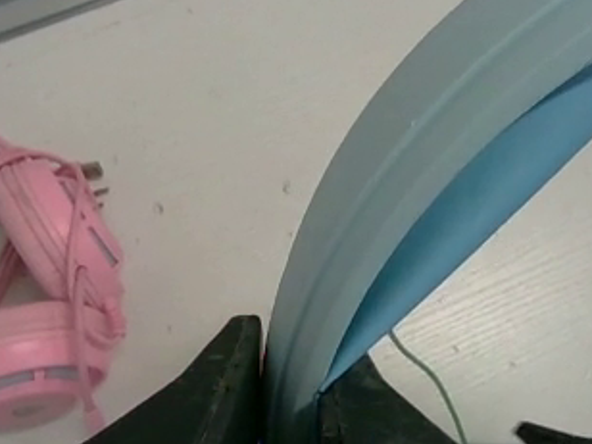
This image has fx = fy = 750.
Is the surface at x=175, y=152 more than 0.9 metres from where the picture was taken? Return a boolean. False
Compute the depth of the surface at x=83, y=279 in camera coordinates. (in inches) ~16.3 inches.
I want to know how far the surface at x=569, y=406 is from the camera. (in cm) ~50.7 centimetres.
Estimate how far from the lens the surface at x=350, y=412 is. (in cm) ~9.3 centimetres.
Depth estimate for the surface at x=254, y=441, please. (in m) ~0.130 metres.
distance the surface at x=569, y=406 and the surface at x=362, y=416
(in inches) ~18.3 inches.
